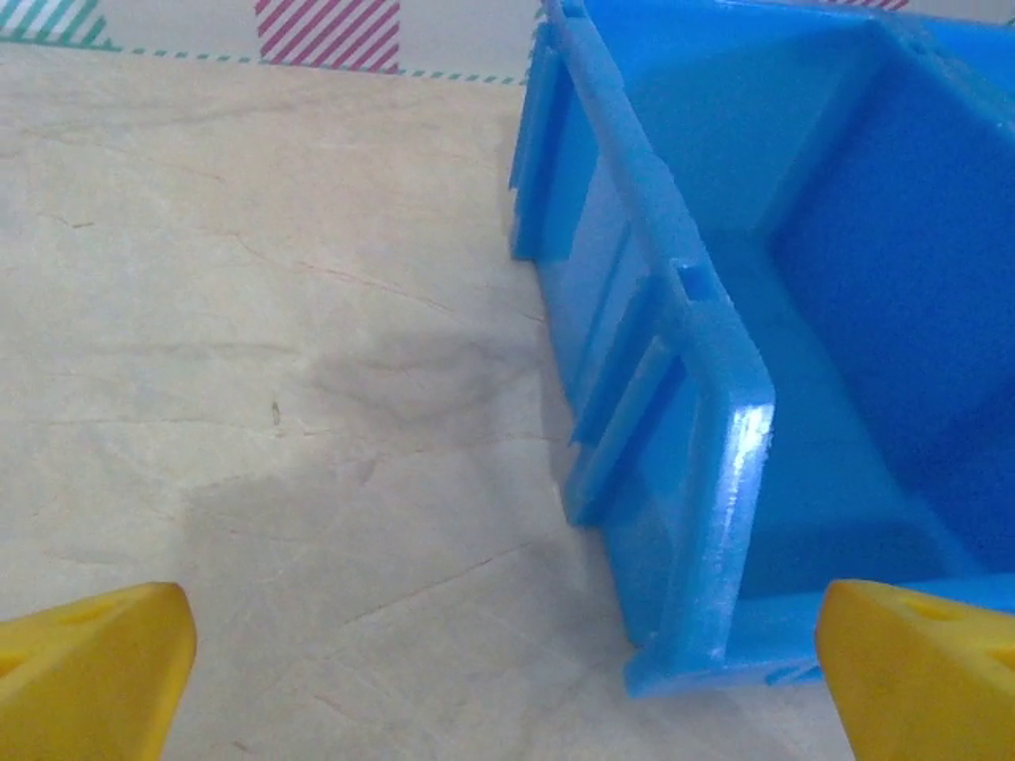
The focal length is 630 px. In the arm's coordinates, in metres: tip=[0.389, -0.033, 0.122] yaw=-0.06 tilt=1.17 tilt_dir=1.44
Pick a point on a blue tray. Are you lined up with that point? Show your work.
Blue tray: pixel (766, 206)
Going straight down, the gripper lands at: (443, 753)
Gap right in the picture: about 0.150 m
Gap up in the picture: about 0.241 m
Picture right, in the arm's axes = (cos(yaw), sin(yaw)) = (cos(-0.06), sin(-0.06)) = (0.998, -0.060)
Picture up, in the arm's axes = (-sin(yaw), cos(yaw)) = (0.060, 0.998)
Move = gap right * picture right + gap up * picture up = 0.150 * (0.998, -0.060) + 0.241 * (0.060, 0.998) = (0.164, 0.232) m
New position = tip + move = (0.389, -0.033) + (0.164, 0.232) = (0.553, 0.199) m
Length of the move = sqrt(0.164^2 + 0.232^2) = 0.284 m
Lined up (within 0.02 m)? 0.284 >= 0.02, so no
